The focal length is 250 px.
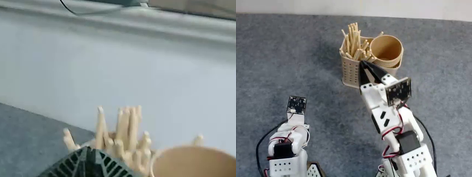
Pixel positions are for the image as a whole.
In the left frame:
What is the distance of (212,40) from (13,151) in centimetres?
38.9

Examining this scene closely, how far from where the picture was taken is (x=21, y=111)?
1.918 feet

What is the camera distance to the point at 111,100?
19.52 inches

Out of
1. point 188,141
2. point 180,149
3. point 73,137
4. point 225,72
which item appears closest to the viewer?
point 180,149

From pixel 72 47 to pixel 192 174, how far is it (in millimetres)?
360

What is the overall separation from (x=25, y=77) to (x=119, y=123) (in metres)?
0.390

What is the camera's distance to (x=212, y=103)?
1.378 ft

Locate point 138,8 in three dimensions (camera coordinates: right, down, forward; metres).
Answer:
(0.032, -0.124, 0.397)

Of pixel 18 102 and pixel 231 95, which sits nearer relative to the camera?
pixel 231 95

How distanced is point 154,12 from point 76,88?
22.6cm

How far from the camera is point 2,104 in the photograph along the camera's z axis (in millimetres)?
604

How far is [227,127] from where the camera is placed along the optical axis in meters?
0.422

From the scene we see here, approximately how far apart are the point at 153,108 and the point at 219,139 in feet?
0.411

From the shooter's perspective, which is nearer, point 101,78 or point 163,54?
point 163,54

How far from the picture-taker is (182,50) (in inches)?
16.25

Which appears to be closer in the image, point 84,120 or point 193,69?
point 193,69

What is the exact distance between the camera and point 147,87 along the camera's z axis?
0.456 m

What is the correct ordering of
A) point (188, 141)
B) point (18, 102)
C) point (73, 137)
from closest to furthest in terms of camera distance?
point (188, 141)
point (73, 137)
point (18, 102)

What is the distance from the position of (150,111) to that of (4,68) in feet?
1.185

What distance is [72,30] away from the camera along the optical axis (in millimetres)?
482

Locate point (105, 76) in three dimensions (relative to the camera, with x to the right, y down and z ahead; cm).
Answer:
(-2.5, -2.5, 48.4)

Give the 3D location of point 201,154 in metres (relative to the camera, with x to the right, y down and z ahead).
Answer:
(0.067, 0.053, 0.200)

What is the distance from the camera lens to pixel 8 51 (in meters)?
0.562
